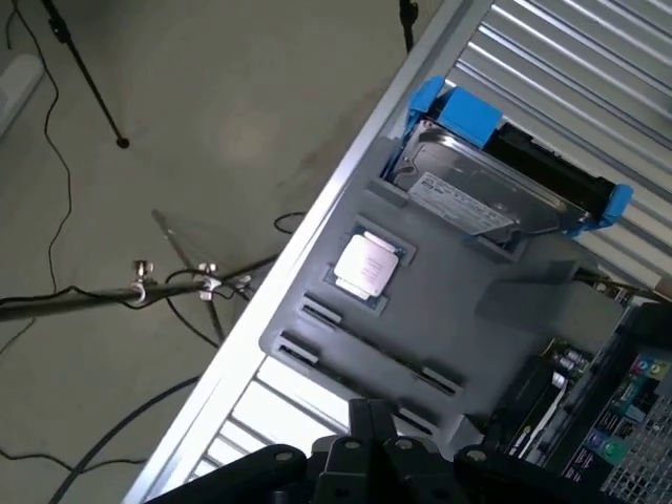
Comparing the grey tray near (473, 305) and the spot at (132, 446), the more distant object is the spot at (132, 446).
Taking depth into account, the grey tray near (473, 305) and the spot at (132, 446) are 47.7 in apart.
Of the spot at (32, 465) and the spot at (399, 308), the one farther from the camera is the spot at (32, 465).
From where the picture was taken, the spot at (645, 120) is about 14.0 in away.
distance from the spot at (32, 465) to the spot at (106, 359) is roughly 14.7 in
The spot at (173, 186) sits 48.0 in from the camera.
